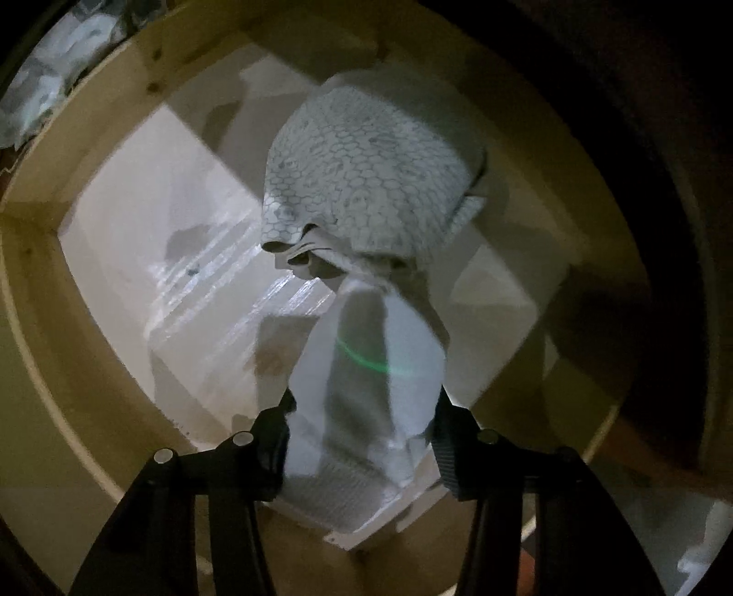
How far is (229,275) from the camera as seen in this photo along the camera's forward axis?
0.151 meters

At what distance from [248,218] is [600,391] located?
9.31 inches

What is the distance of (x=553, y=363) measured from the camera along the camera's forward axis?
0.174 meters

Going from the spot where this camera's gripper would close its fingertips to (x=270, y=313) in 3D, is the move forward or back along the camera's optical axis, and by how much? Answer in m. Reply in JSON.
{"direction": "forward", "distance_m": 0.026}

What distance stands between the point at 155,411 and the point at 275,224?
147 mm

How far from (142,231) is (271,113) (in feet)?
0.387

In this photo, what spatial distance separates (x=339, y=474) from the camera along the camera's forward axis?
0.246 feet

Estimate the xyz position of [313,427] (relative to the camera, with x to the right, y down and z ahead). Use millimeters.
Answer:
(-16, 36, 82)

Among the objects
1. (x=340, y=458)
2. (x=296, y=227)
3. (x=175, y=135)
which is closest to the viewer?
(x=340, y=458)

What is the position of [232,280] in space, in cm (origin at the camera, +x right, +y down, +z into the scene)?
(-7.7, -1.8, 15.2)

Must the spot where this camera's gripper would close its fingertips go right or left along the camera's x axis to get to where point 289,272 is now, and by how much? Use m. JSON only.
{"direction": "left", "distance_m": 0.045}

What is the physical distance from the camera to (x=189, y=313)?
147 mm

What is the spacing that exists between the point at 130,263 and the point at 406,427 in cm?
19.0

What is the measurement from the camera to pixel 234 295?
0.152 meters

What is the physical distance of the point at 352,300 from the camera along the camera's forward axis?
0.095 m

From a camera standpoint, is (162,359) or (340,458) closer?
(340,458)

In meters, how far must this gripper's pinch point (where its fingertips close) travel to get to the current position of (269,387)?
0.064

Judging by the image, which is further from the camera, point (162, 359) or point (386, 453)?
point (162, 359)

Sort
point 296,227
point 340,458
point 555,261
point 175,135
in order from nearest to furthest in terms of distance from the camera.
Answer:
point 340,458
point 296,227
point 175,135
point 555,261

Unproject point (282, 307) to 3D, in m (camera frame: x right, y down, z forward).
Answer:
(-0.047, -0.002, 0.157)

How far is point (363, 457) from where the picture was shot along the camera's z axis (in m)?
0.078

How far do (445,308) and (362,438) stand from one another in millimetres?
113

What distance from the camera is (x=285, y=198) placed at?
0.109m

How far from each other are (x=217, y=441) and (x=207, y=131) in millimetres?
209

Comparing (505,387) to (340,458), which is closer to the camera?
(340,458)

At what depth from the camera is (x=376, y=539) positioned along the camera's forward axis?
6.18 inches

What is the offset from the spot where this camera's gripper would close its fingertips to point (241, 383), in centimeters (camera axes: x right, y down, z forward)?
(-7.5, 0.7, 2.4)
